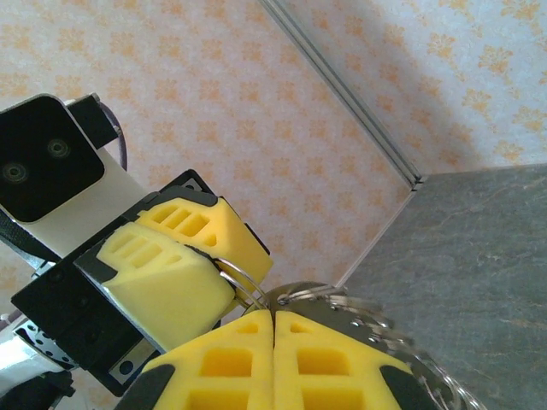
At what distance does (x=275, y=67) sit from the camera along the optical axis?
80.8 cm

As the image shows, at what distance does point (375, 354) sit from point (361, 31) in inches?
29.55

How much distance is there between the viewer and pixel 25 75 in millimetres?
645

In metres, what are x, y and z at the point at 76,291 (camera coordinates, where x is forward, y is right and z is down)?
(0.141, -0.085, 0.038)

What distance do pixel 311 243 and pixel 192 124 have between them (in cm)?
40.9

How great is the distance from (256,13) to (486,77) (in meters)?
0.52

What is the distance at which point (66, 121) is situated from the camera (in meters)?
0.14

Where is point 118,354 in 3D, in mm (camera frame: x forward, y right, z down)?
(152, -73, 70)

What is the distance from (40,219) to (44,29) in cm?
71.6

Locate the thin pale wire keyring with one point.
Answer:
(246, 288)

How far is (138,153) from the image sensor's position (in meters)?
0.72

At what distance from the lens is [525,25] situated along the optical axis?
1.553ft

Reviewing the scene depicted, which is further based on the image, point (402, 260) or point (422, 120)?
point (422, 120)

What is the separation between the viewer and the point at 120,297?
0.336 feet

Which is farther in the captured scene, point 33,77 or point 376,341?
point 33,77

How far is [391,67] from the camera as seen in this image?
70.8 centimetres

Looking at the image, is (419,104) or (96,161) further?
(419,104)

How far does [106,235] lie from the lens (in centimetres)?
14.9
